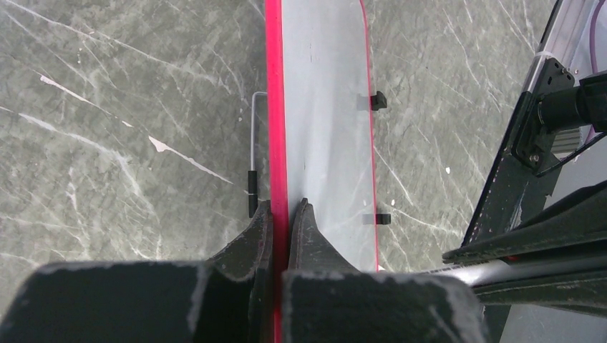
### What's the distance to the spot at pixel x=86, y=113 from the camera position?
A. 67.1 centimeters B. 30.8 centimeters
B.

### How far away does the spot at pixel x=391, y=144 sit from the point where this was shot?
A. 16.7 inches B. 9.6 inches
A.

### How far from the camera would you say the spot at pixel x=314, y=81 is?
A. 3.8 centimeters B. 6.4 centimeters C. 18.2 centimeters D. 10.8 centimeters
C.

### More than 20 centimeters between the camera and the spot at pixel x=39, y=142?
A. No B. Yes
B.

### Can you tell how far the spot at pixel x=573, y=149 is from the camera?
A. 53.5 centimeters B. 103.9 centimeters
A.

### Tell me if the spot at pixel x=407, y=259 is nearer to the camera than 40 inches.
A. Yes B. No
A.

